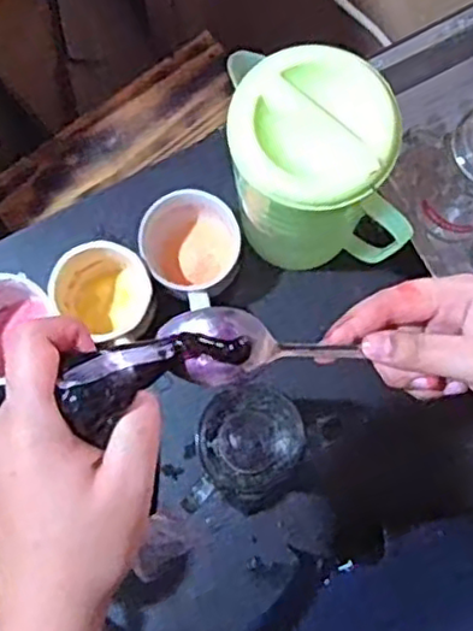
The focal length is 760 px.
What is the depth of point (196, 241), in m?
0.58
